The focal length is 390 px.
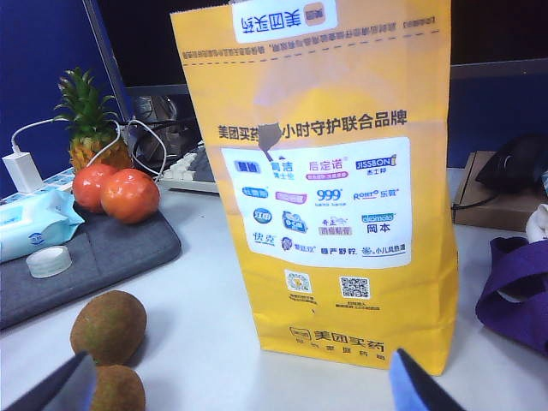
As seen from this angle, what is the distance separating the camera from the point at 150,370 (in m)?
0.352

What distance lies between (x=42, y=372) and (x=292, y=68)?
36.2 cm

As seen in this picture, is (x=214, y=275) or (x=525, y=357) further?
(x=214, y=275)

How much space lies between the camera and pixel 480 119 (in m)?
0.562

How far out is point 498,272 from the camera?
33.4 cm

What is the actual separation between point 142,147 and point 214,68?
1.879 ft

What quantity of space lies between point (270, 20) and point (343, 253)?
14.6cm

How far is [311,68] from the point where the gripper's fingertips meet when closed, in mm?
158

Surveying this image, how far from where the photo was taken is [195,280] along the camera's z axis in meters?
0.464

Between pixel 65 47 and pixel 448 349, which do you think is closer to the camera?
pixel 448 349

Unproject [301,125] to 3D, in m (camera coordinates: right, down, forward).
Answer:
(0.013, -0.045, 0.224)

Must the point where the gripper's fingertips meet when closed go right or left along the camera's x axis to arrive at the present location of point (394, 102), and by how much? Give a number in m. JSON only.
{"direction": "right", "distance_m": 0.070}

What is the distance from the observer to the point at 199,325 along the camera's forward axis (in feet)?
1.292

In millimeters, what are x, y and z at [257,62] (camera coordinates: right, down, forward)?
(-12, -78, 215)

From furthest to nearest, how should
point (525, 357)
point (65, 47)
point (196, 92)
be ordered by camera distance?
point (65, 47) → point (525, 357) → point (196, 92)

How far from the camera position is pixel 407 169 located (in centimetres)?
22.4

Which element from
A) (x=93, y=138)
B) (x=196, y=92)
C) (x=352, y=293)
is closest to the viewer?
(x=196, y=92)

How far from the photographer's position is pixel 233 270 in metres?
0.472

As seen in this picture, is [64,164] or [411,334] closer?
[411,334]

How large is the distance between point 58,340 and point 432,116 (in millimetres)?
411

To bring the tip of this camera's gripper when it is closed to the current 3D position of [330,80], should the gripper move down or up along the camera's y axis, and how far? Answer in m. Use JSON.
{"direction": "up", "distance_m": 0.103}

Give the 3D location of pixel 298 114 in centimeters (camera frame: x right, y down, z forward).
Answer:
(1.1, -5.1, 22.1)

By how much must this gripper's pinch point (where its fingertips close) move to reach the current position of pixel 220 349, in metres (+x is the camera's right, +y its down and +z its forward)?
(-0.045, 0.098, 0.266)

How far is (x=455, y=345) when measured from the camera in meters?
0.330

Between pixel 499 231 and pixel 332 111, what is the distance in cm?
35.8

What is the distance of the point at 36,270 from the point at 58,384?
464mm

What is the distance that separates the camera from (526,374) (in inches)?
11.69
